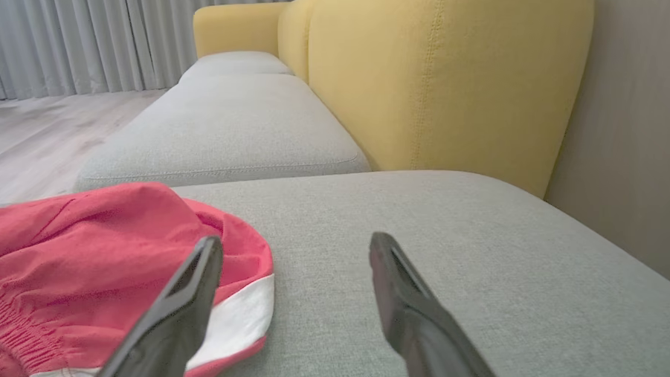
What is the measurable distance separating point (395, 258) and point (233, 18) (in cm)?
294.3

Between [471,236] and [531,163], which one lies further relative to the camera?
[531,163]

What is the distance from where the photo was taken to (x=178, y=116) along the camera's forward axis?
2.723 feet

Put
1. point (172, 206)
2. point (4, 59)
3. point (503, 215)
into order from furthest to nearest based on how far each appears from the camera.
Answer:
point (4, 59) > point (503, 215) > point (172, 206)

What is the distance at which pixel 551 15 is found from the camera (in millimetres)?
615

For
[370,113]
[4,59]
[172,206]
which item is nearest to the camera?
[172,206]

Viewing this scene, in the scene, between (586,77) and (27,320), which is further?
(586,77)

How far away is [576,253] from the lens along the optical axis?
1.163 feet

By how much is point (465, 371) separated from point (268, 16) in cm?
292.4

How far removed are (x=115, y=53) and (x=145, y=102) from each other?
0.849 meters

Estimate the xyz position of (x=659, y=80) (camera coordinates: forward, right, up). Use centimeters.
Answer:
(58.5, 47.2, 15.6)

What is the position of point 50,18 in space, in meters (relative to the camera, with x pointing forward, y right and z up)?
(3.023, -2.510, 1.519)

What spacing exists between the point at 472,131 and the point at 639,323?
43.1 cm

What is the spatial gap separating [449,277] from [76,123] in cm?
272.8

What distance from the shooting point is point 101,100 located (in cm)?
299.2

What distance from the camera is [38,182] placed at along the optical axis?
1.393 meters

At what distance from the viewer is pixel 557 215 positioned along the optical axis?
435 mm

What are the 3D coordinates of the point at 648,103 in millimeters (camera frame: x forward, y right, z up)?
(604, 470, 127)

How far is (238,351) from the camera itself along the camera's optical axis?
7.86 inches

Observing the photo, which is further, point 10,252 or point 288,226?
point 288,226

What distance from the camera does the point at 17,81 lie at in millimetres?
3112

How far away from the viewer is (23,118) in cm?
244.3

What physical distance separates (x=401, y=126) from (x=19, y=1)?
3.915 m
